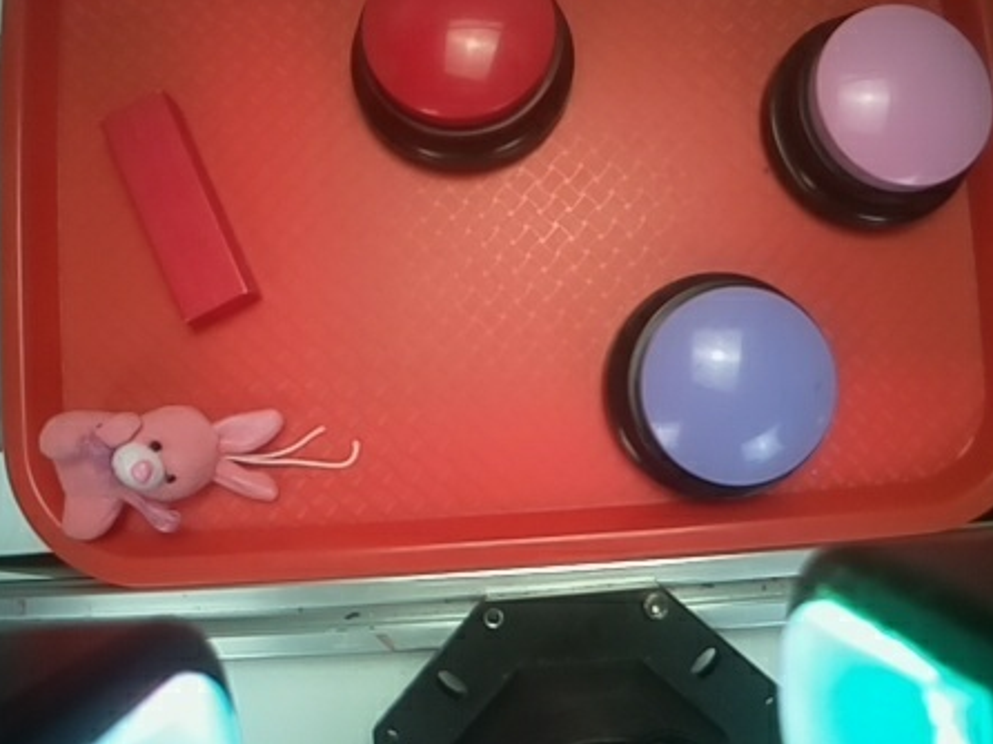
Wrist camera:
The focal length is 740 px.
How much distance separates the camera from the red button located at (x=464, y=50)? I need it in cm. 26.2 centimeters
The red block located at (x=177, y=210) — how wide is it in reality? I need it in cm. 3.0 centimeters
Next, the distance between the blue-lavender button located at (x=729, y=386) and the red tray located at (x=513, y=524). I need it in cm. 9.5 centimeters
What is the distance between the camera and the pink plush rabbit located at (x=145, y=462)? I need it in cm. 25.5 centimeters
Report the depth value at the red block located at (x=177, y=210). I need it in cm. 27.9 centimeters
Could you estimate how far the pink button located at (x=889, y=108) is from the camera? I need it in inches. 10.5 inches
